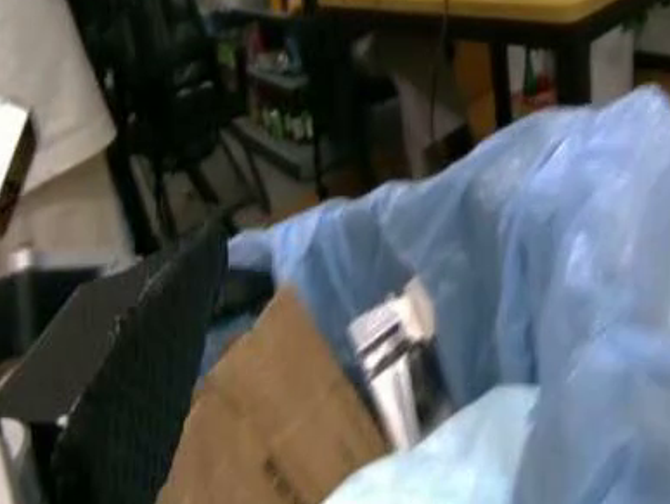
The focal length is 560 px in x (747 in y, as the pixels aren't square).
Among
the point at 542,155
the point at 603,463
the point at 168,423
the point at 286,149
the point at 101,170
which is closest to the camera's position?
the point at 168,423

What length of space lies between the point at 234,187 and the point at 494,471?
9.014 feet

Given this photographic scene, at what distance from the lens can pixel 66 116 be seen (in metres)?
0.657

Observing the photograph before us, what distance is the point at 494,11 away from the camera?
45.43 inches

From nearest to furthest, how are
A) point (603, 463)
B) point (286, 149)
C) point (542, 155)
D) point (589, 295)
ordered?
point (603, 463), point (589, 295), point (542, 155), point (286, 149)

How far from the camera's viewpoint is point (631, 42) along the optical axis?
245.4 centimetres

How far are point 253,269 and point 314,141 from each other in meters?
2.156

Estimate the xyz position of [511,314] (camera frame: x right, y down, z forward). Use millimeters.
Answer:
(80, 21, 245)

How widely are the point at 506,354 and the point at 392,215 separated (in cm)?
8.1

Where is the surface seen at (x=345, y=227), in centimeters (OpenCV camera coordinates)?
(0.7, -1.0, 30.4)

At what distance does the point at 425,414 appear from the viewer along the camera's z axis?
281 millimetres

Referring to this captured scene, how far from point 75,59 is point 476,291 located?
56.1 cm

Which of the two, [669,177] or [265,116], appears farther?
[265,116]

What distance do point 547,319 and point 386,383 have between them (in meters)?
0.116

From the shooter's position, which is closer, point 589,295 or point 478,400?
point 589,295

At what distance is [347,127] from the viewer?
1910 millimetres

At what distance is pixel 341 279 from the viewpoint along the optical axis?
0.996ft

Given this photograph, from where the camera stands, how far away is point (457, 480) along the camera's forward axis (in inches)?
8.71

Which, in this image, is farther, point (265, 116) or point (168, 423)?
point (265, 116)

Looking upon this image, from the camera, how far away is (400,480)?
0.232 m

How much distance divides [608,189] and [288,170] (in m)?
2.699

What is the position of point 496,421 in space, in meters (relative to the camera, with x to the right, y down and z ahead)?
(0.070, 0.055, 0.238)

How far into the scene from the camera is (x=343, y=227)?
0.304 metres
